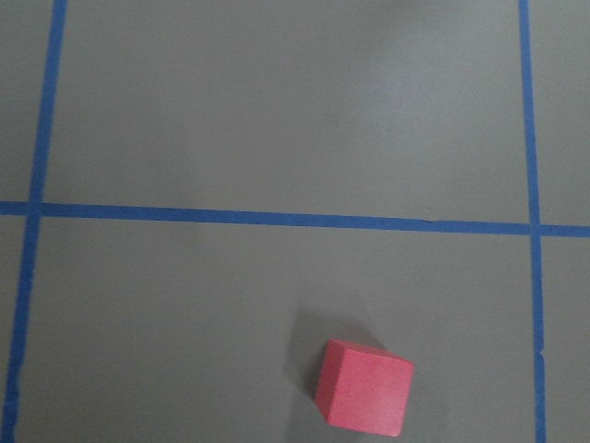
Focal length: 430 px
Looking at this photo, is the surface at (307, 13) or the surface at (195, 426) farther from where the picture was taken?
The surface at (307, 13).
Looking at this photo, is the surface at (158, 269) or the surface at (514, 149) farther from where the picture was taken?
The surface at (514, 149).
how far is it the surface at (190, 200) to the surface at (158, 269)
58 mm.
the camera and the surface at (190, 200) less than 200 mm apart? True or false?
False.
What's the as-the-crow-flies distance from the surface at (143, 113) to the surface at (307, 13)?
160 mm.
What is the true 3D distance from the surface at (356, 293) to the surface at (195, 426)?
156 mm.
